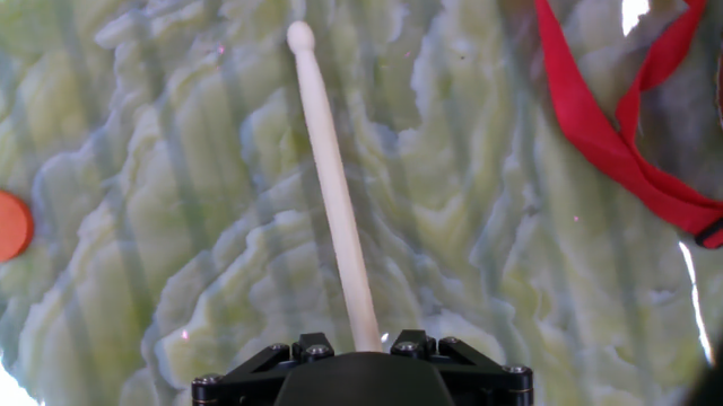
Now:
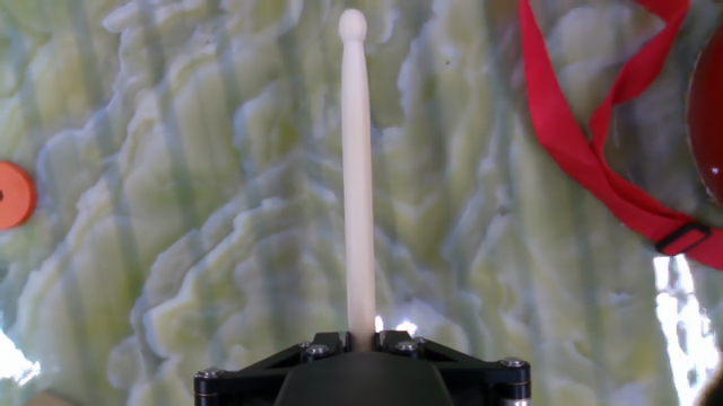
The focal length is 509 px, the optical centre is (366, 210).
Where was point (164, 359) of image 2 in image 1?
[179, 390]
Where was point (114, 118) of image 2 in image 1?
[113, 138]
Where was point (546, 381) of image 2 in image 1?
[588, 390]
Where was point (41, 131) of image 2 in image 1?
[36, 155]
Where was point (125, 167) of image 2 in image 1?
[128, 188]
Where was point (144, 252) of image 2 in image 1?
[151, 277]
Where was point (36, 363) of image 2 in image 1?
[42, 402]
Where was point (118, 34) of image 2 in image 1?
[112, 49]
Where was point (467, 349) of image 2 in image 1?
[502, 359]
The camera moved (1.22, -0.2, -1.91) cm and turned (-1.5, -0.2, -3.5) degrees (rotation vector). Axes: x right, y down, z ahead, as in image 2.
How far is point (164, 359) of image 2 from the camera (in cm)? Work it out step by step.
Match in image 1: (179, 390)
Lens distortion: small
Without the rotation = (179, 390) rotated by (1.5, 0.2, 3.5) degrees = (172, 363)
Disparity in x = 172 - 164 = 8 px, too small to triangulate
Estimated depth: about 32.2 cm
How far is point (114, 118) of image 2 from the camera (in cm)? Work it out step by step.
Match in image 1: (113, 138)
Lens distortion: small
Without the rotation = (113, 138) rotated by (1.5, 0.2, 3.5) degrees = (119, 109)
Disparity in y = 109 - 118 = -9 px, too small to triangulate
Estimated depth: about 31.0 cm
